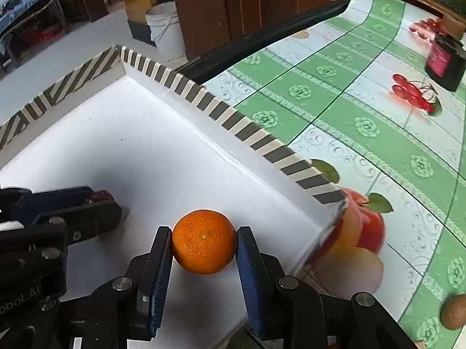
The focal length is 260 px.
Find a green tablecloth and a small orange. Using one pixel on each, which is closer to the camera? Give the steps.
Green tablecloth: at (342, 108), depth ≈ 19.1 cm
Small orange: at (204, 242), depth ≈ 10.8 cm
Depths: 10.8 < 19.1
Closer: small orange
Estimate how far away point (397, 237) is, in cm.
12.3
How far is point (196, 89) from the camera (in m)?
0.165
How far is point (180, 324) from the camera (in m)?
0.116
